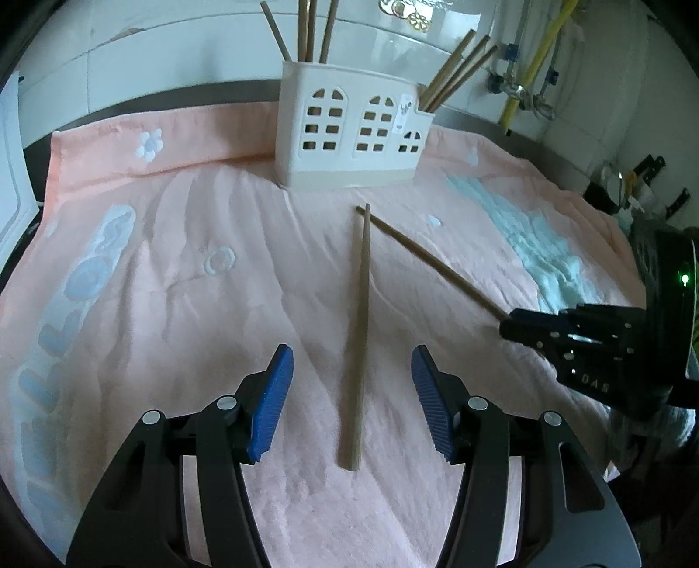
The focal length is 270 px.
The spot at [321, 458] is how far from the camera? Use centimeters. It's about 11.2 centimeters away.
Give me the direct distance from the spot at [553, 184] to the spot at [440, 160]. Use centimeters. 32.4 centimeters or so.
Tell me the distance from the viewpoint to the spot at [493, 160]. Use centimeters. Estimated at 47.2 centimeters.
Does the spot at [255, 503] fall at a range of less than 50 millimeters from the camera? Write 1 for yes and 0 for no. 0
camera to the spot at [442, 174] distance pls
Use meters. Around 0.421 meters.
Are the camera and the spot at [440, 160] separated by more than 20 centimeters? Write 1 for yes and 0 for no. 1
